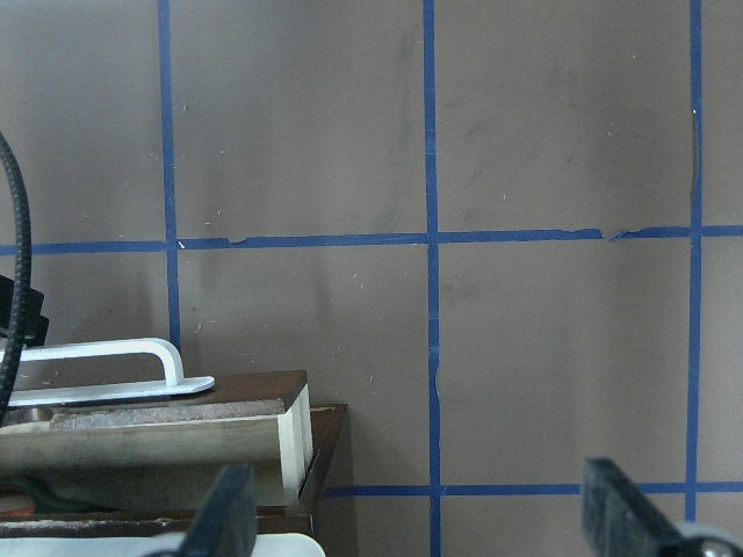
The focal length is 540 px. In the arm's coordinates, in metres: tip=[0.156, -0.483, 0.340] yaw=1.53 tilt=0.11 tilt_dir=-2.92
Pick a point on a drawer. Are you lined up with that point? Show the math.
Drawer: at (150, 448)
Spot straight below the gripper: (401, 343)
Offset right in the image ≈ -0.183 m
Offset up in the image ≈ -0.059 m
Image right, in the arm's axes = (cos(yaw), sin(yaw)) = (cos(1.53), sin(1.53)) = (0.041, 0.999)
Image up, in the arm's axes = (-sin(yaw), cos(yaw)) = (-0.999, 0.041)
Move = offset right × image right + offset up × image up = -0.183 × (0.041, 0.999) + (-0.059) × (-0.999, 0.041) = (0.051, -0.185) m
Target = tip + move = (0.156, -0.483) + (0.051, -0.185) = (0.207, -0.668) m
Length of the move = √(0.051² + (-0.185)²) = 0.192 m
Lined up (within 0.02 m)? 0.192 ≥ 0.02, so no
